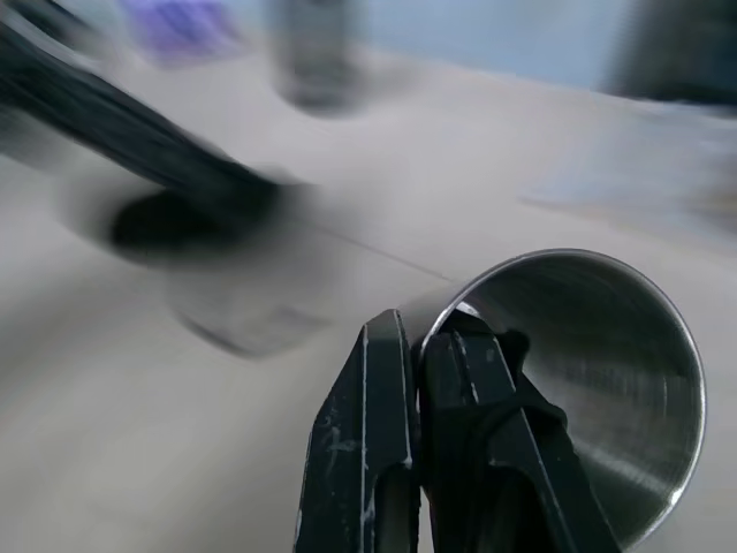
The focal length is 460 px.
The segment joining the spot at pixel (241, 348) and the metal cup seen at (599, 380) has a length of eight inches.
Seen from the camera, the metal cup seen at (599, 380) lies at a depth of five inches.
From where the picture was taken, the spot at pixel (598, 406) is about five inches away.
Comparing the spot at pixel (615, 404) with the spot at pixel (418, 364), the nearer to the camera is the spot at pixel (418, 364).
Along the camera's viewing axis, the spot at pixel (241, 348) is ten inches out.
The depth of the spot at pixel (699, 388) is four inches.
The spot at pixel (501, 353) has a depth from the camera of three inches.
